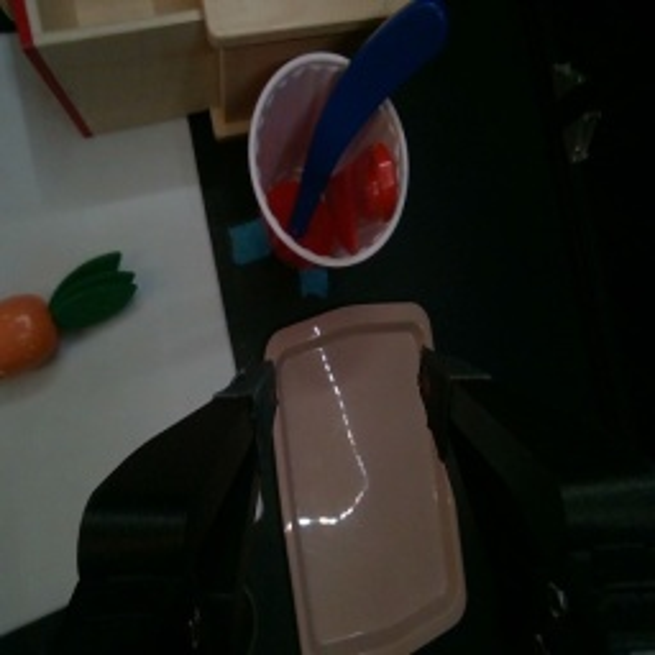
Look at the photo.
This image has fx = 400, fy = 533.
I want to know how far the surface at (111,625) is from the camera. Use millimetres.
About 67 millimetres.
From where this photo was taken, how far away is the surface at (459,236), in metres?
About 0.373 metres.
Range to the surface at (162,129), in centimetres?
About 30.9 centimetres.
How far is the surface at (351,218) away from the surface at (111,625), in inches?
About 9.1 inches.
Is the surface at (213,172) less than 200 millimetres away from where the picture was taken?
No.
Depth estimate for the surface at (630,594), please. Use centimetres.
About 6.6 centimetres.
